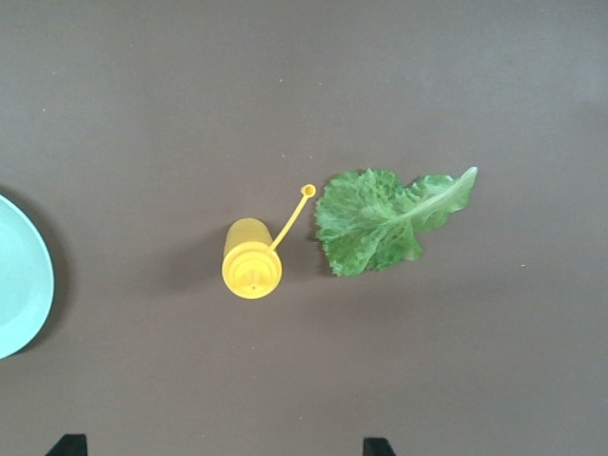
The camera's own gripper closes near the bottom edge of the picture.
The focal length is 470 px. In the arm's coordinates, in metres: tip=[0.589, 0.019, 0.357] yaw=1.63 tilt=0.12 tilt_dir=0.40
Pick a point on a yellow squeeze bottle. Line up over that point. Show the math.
Yellow squeeze bottle: at (250, 263)
Going straight down, the gripper lands at: (232, 292)
Error right in the image ≈ 0.014 m
Error up in the image ≈ 0.022 m
Image right, in the arm's axes = (cos(yaw), sin(yaw)) = (cos(1.63), sin(1.63)) = (-0.059, 0.998)
Image up, in the arm's axes = (-sin(yaw), cos(yaw)) = (-0.998, -0.059)
Move = error right × image right + error up × image up = 0.014 × (-0.059, 0.998) + 0.022 × (-0.998, -0.059) = (-0.023, 0.013) m
New position = tip + move = (0.589, 0.019) + (-0.023, 0.013) = (0.566, 0.032) m
Distance to move = √((-0.023)² + 0.013²) = 0.026 m
Lined up already (within 0.02 m)? 0.026 ≥ 0.02, so no
